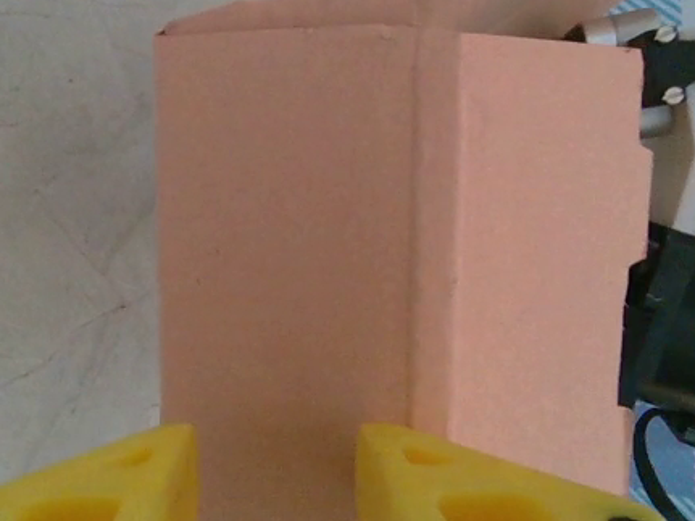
Question: Tell me how the hand must move, in its own frame, to be at the paper box at (x=297, y=265). Round it. Tell me briefly.
Answer: Looks like 0in to the right, 1in up and 1in forward.

